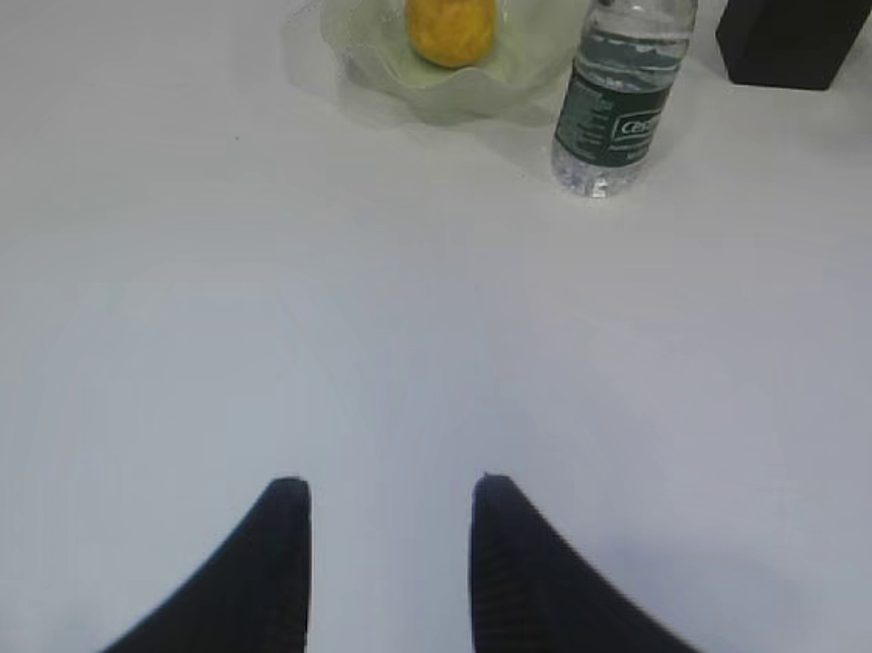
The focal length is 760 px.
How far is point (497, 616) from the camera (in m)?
0.099
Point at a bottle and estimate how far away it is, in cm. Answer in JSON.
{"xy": [640, 24], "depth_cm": 41.0}
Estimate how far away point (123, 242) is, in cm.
46.3
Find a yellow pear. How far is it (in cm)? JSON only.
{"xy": [449, 16], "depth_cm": 54.3}
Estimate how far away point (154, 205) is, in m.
0.485
